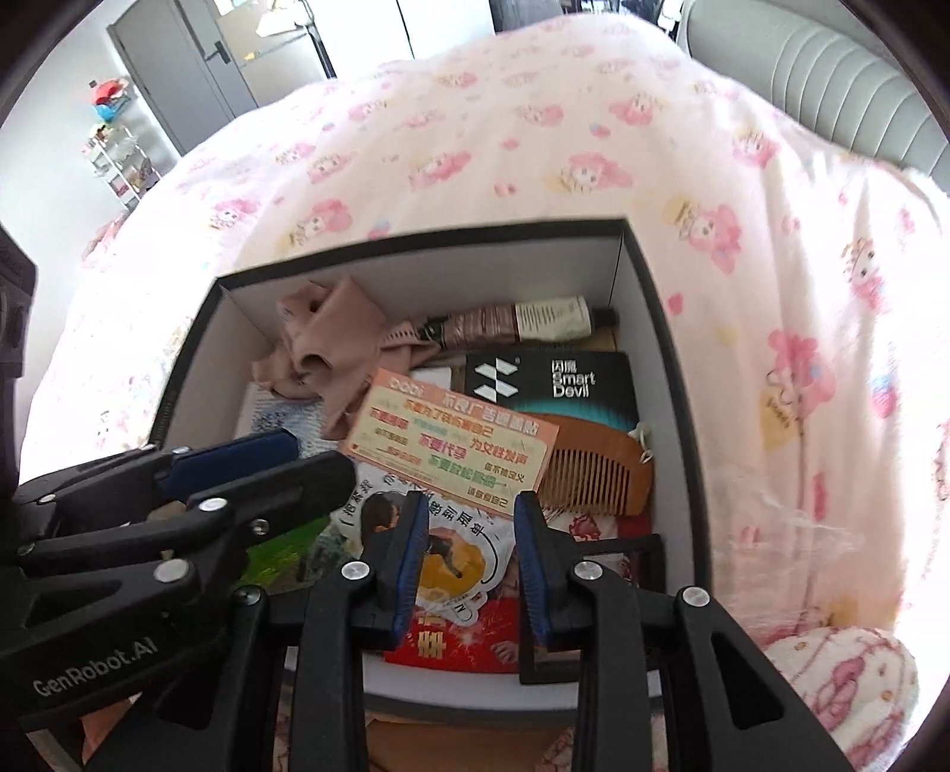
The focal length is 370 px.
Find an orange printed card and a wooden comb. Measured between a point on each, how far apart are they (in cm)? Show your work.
Orange printed card: pixel (476, 451), depth ≈ 19.1 cm
Wooden comb: pixel (595, 472), depth ≈ 17.9 cm
Difference across the image ≈ 6.2 cm
Depth difference = 19.1 - 17.9 = 1.2 cm
Total distance = √(difference across the image² + depth difference²) = √(6.2² + 1.2²) = 6.3 cm
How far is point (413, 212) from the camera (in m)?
0.349
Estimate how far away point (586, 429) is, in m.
0.184
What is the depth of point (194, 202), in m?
0.432
